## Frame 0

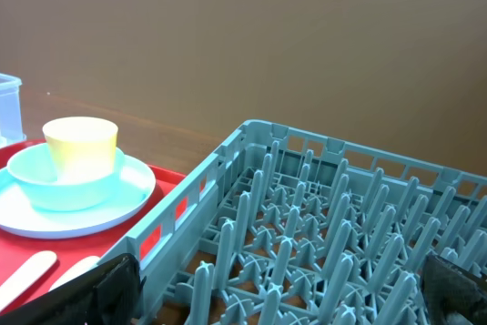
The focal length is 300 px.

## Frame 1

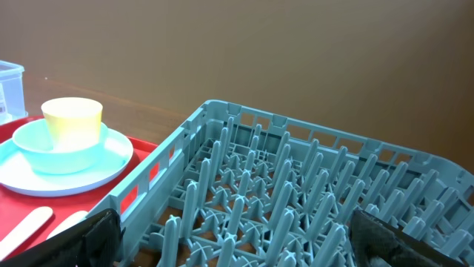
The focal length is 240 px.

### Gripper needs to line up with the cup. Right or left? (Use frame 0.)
left

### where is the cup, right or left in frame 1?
left

